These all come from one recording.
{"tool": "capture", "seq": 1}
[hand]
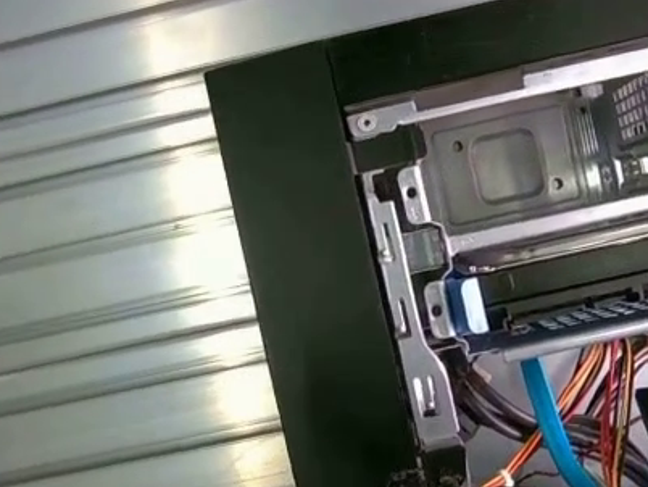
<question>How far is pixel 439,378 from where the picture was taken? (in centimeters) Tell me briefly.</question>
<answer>Judging by eye, pixel 439,378 is 18.0cm from the camera.</answer>
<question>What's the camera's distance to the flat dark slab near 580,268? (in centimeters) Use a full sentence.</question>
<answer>From the lens, the flat dark slab near 580,268 is about 19.1cm away.</answer>
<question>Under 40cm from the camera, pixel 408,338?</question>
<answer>yep</answer>
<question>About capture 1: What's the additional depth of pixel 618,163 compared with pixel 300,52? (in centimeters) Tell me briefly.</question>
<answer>With pixel 300,52 set to zero depth, pixel 618,163 sits at 14.9cm.</answer>
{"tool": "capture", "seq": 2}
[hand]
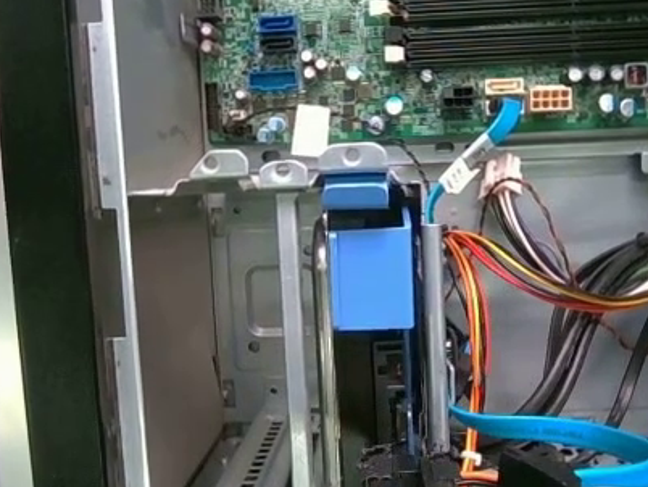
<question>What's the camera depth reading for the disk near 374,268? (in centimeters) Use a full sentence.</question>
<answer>The camera's distance to the disk near 374,268 comes out to 16.4cm.</answer>
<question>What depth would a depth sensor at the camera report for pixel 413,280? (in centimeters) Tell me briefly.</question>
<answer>Pixel 413,280 appears at a camera distance of 16.7cm.</answer>
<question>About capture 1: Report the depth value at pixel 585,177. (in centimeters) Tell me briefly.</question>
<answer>The z-distance from the camera to pixel 585,177 is 33.2cm.</answer>
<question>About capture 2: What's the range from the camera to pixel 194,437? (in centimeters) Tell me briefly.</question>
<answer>The distance from the camera to pixel 194,437 is 27.0cm.</answer>
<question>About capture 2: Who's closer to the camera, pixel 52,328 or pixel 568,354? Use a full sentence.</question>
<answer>From the camera's viewpoint, the closer of pixel 52,328 and pixel 568,354 is pixel 52,328.</answer>
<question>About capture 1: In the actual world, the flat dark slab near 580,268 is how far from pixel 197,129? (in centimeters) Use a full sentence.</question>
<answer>The vector from the flat dark slab near 580,268 to pixel 197,129 has a length of 23.4cm.</answer>
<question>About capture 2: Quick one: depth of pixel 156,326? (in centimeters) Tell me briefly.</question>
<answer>The estimated depth of pixel 156,326 from the camera is 24.1cm.</answer>
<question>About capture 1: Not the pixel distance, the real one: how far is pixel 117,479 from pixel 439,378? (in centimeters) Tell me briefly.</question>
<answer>The real-world distance between pixel 117,479 and pixel 439,378 is approximately 25.5cm.</answer>
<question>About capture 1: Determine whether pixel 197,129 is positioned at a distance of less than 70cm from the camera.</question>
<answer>yep</answer>
